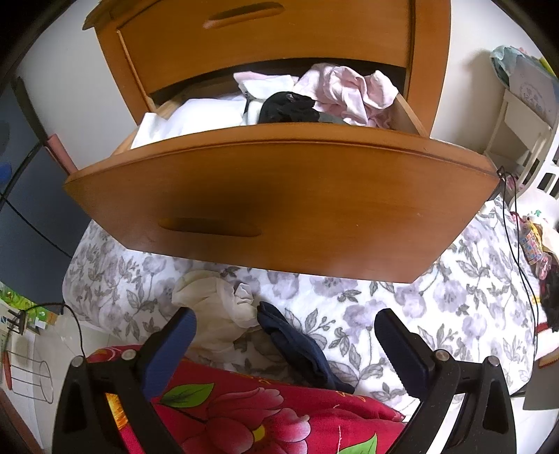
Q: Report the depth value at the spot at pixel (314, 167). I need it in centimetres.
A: 9.6 cm
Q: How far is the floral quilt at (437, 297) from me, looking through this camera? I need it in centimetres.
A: 28.6 cm
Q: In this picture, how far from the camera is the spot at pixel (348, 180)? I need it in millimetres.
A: 99 mm
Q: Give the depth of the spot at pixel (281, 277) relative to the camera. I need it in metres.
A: 0.346 m
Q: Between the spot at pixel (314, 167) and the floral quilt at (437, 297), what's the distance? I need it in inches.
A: 13.1 in
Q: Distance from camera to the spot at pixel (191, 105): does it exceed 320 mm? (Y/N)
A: N
